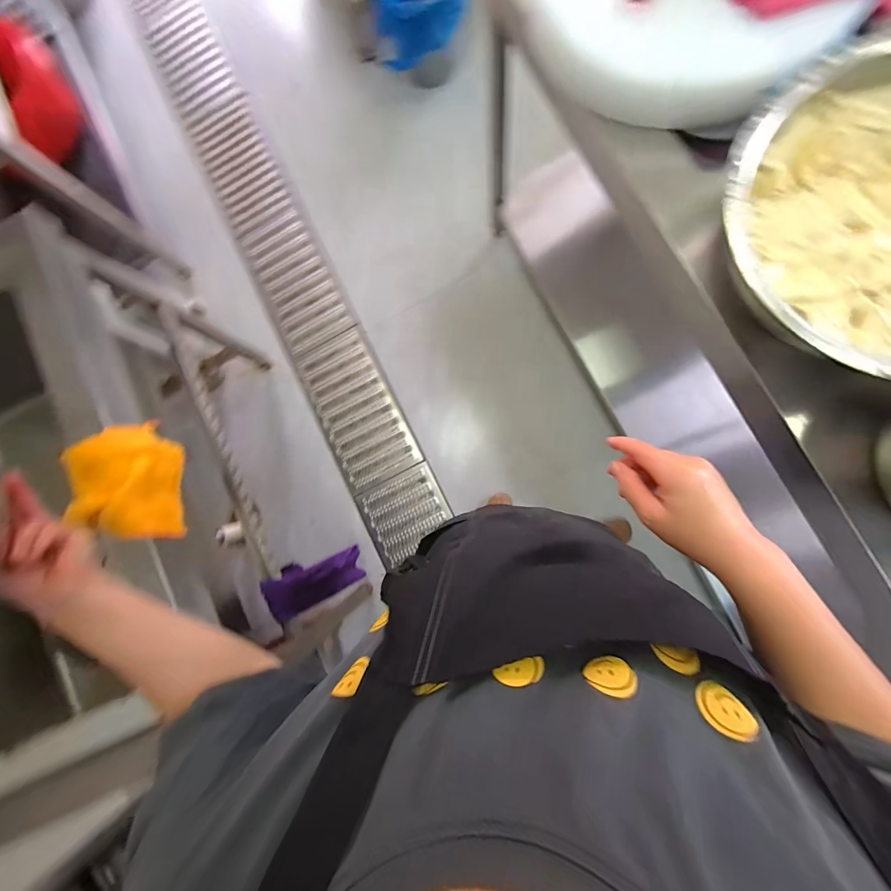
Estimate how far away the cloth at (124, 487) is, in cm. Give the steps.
Edges: (61, 461), (185, 461)
Real size ≈ 21.0 cm
Apparent size = 185 - 61 = 124 px
Focal length ≈ 390 px
Distance from the camera = focal length · real size / apparent size = 390 · 21.0 / 124 = 66.0 cm
